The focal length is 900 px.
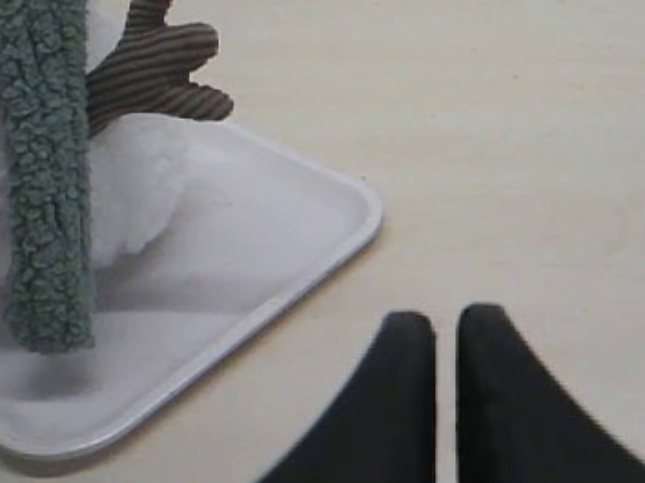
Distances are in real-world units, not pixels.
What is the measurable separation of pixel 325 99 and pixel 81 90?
24.6cm

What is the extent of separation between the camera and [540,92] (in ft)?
1.703

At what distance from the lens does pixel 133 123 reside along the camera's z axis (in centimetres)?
36.1

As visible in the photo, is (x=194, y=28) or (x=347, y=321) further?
(x=347, y=321)

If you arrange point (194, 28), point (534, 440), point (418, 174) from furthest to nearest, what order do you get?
point (418, 174) → point (194, 28) → point (534, 440)

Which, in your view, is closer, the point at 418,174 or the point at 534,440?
the point at 534,440

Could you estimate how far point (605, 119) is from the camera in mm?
493

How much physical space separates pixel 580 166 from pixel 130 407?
0.253m

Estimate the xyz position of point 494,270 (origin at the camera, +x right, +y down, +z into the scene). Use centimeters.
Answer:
(7.7, 1.3, 40.0)

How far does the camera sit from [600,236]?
0.414 m

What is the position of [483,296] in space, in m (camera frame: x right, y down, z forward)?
(0.070, 0.024, 0.387)

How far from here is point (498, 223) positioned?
0.426 metres

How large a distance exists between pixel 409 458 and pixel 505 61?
19.70 inches

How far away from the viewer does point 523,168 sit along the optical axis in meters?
0.459

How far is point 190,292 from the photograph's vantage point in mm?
399

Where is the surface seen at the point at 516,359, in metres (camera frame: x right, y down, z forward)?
(0.021, 0.013, 0.099)

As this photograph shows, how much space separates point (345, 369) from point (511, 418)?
0.277 metres

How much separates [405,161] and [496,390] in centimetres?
38.4

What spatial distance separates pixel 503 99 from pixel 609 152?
0.076m

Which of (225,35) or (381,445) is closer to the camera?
(381,445)

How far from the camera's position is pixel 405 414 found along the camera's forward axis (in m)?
0.088

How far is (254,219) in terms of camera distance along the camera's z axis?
436mm

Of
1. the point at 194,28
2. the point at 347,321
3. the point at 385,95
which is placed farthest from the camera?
the point at 385,95
